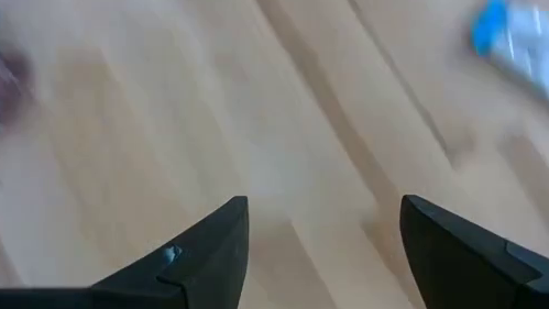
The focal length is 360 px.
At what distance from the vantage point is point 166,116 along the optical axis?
0.195m

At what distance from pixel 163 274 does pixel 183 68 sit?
15.3 cm

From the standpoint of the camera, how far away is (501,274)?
0.197 feet

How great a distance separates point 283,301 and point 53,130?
0.496ft

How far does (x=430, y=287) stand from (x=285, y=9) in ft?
0.527

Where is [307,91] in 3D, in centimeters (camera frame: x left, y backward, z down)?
(-1.8, -19.0, -3.3)

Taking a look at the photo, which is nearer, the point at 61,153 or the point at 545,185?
the point at 545,185

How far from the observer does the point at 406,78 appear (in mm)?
186

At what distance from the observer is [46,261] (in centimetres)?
19.2

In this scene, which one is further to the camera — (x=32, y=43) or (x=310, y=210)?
(x=32, y=43)

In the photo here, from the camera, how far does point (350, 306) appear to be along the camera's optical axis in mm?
176

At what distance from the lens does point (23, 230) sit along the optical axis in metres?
0.195

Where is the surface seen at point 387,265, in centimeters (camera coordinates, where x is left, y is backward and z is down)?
(-5.7, -17.6, 5.6)

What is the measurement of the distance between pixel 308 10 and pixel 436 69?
7.6 cm

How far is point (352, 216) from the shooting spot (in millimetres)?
181

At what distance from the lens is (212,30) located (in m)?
0.198

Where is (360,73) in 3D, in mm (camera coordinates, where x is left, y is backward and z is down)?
(-46, -188, -43)

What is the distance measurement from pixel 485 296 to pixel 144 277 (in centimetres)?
6.2

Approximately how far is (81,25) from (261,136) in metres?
0.118

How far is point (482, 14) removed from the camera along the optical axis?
0.176m

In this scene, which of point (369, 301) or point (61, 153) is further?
point (61, 153)
